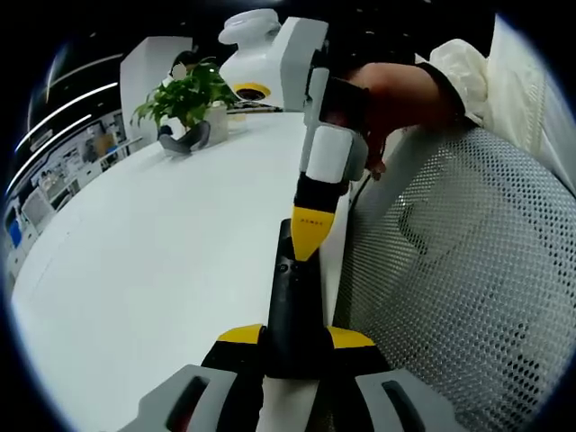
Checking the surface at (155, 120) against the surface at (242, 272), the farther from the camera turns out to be the surface at (155, 120).
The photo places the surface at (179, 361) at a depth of 9.3 centimeters.
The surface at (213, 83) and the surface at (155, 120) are 24.4 centimeters apart.
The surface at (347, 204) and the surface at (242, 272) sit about 15.4 centimeters from each other.
